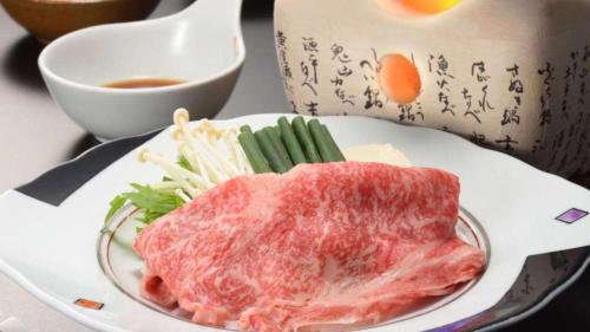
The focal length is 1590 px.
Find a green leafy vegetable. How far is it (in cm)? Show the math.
Location: (145, 202)
Endpoints: (111, 203), (183, 202)
Apparent size = √((183 - 111)² + (203 - 202)²) = 72 px
Real size ≈ 3.0 cm
Distance = focal length × real size / apparent size = 1590 × 3.0 / 72 = 66.2 cm
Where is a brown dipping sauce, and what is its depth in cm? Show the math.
Location: (144, 83)
Endpoints: (103, 85), (185, 80)
Apparent size = √((185 - 103)² + (85 - 80)²) = 82 px
Real size ≈ 4.3 cm
Distance = focal length × real size / apparent size = 1590 × 4.3 / 82 = 83.4 cm
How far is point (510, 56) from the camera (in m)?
0.675
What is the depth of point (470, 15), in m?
0.677
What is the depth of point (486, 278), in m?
0.609
